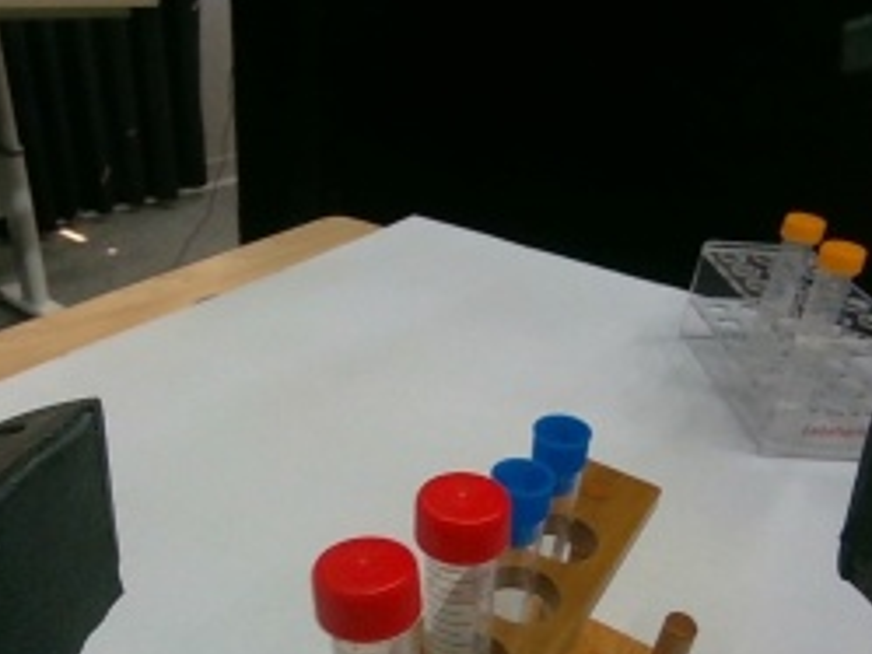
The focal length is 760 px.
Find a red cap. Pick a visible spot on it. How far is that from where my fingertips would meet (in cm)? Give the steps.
Where the fingertips would meet: at (470, 453), depth ≈ 11.4 cm
Red cap: at (460, 498), depth ≈ 16.6 cm
Ahead = object depth - fingertip depth = 16.6 - 11.4 = 5.2 cm
Right of the fingertips ≈ 0.2 cm
Down from the fingertips ≈ 1.3 cm
Total distance = sqrt(ahead^2 + right^2 + down^2) = sqrt(5.2^2 + 0.2^2 + 1.3^2) = 5.4 cm
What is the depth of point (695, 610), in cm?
32.8
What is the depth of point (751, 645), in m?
0.313
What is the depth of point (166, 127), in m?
2.533
